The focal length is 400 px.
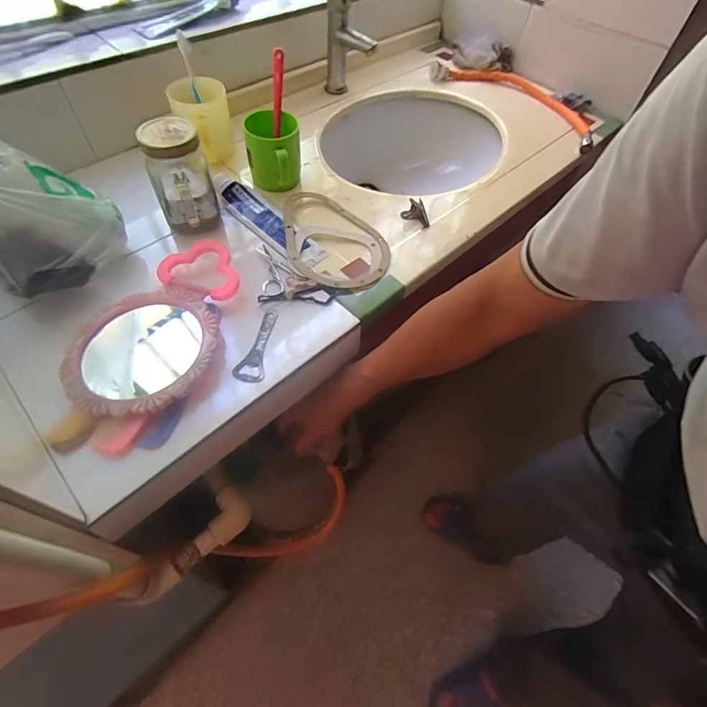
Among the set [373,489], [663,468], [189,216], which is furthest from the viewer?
[373,489]

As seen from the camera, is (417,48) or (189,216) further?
(417,48)

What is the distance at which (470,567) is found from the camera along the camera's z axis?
3.629 ft

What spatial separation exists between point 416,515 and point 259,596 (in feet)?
1.556

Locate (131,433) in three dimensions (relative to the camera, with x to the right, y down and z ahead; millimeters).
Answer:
(-227, 82, 414)

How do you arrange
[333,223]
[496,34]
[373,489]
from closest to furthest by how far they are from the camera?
[333,223], [496,34], [373,489]

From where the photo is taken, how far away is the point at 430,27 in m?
1.008

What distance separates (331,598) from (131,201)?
104.3cm

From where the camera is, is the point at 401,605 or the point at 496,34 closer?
the point at 496,34

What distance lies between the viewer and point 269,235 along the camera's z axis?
1.945ft

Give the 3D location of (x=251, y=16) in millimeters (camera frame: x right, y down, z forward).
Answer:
(-198, -656, 787)

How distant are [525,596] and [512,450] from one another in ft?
1.255

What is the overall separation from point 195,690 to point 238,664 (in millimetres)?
105

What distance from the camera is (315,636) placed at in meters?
1.006

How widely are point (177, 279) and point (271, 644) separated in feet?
3.081

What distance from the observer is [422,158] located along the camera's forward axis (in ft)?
3.058

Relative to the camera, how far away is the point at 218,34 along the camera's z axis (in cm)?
69.7

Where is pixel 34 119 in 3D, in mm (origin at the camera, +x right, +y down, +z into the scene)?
(-466, -342, 592)

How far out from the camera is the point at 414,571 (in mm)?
1101

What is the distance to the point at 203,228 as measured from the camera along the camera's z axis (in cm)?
59.2

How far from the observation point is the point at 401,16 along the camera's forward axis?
0.942 m

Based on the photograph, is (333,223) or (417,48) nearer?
(333,223)

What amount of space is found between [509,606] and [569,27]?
135.3 cm
